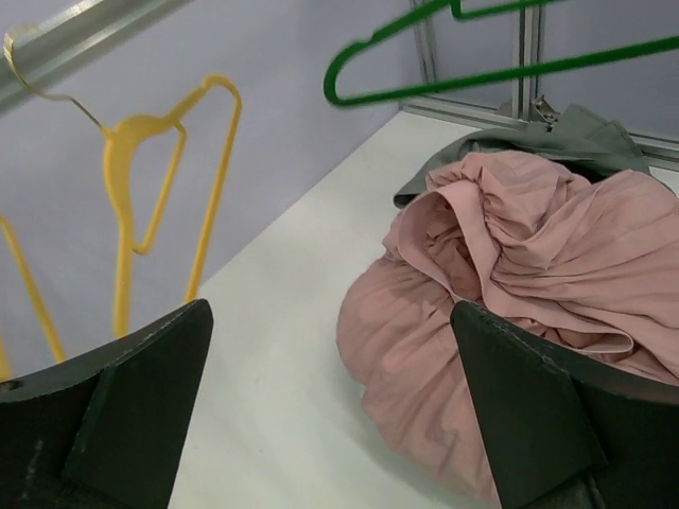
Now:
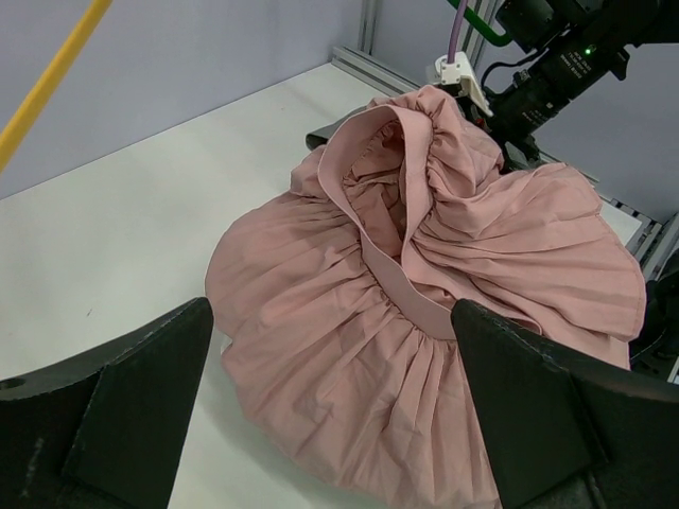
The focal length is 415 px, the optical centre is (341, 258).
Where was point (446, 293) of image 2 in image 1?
[532, 321]
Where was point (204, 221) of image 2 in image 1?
[327, 284]
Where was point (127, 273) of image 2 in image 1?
[279, 341]
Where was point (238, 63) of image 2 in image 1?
[325, 141]
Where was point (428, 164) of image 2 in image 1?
[485, 220]
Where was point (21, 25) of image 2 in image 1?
[175, 179]
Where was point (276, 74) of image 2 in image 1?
[358, 137]
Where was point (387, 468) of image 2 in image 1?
hidden
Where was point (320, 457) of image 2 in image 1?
[458, 476]
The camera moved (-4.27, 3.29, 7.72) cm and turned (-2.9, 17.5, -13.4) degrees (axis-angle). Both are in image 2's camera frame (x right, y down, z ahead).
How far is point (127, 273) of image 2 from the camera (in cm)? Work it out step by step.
Same point in image 1: (279, 341)
Lens distortion: small
Corrected for the turn = (279, 341) rotated by (2.9, -17.5, 13.4) degrees = (123, 293)
Disparity in y = 293 − 273 = 20 px
Pixels from centre = 293 − 258 = 35 px
Depth = (focal length × move down − pixels from centre × move ahead) / disparity = (415 × 3.29 − 35 × 7.72) / 20 = (1365.35 − 270.2) / 20 = 1095.15 / 20 = 54.8 cm
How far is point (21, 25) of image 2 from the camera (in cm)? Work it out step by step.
Same point in image 1: (175, 179)
Lens distortion: small
Corrected for the turn = (175, 179) rotated by (2.9, -17.5, 13.4) degrees = (32, 79)
Disparity in y = 79 − 25 = 54 px
Pixels from centre = 79 − 258 = -179 px
Depth = (focal length × move down − pixels from centre × move ahead) / disparity = (415 × 3.29 − (-179) × 7.72) / 54 = (1365.35 − (-1381.88)) / 54 = 2747.23 / 54 = 50.9 cm
